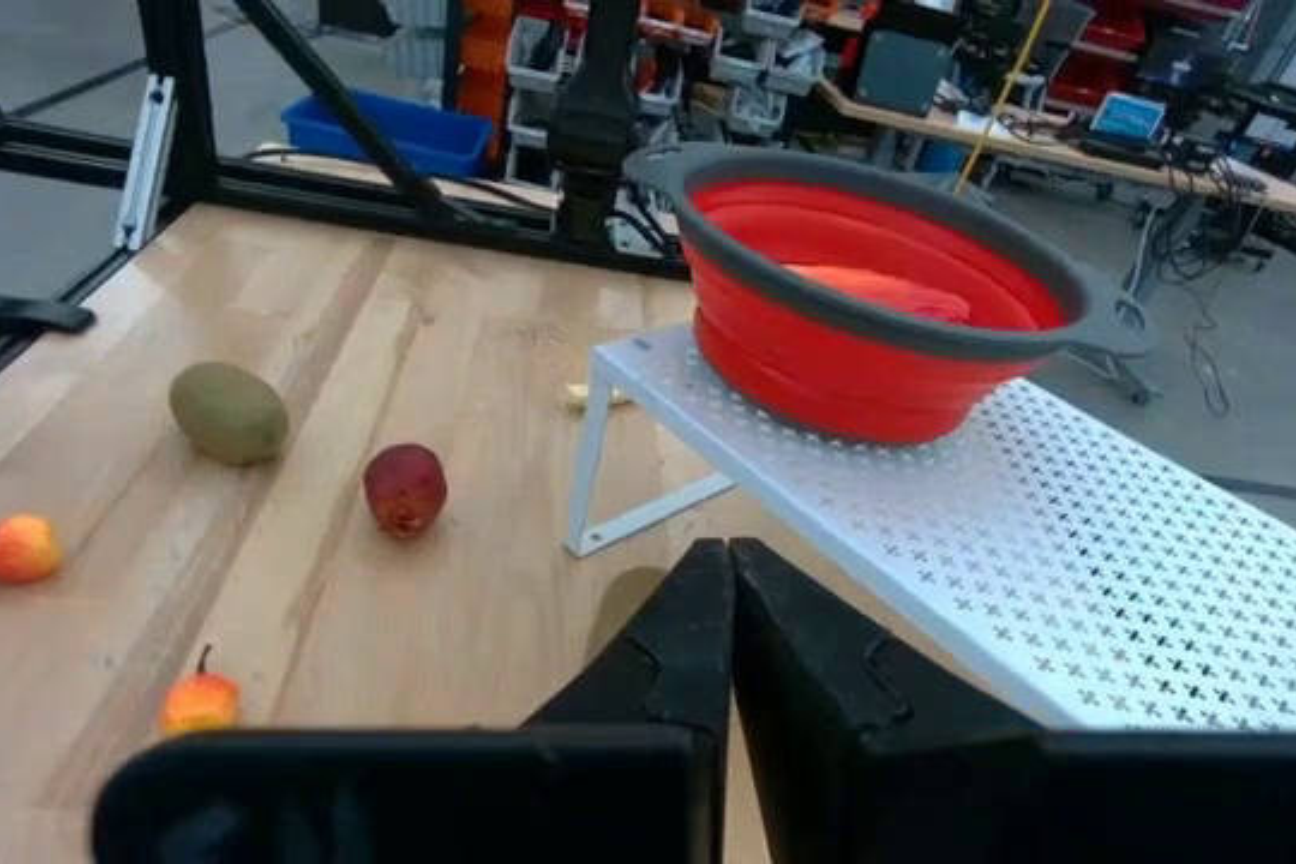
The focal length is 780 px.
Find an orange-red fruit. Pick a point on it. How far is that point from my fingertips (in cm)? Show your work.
Where the fingertips would meet: at (724, 566), depth ≈ 10.9 cm
Orange-red fruit: at (13, 555), depth ≈ 35.3 cm
Forward = object depth - fingertip depth = 35.3 - 10.9 = 24.4 cm
Right of the fingertips ≈ -30.4 cm
Down from the fingertips ≈ 3.7 cm
Total distance = √(forward² + right² + down²) = √(24.4² + (-30.4)² + 3.7²) = 39.2 cm
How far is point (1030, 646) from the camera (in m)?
0.272
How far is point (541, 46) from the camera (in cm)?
217.1
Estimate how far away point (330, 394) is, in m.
0.524
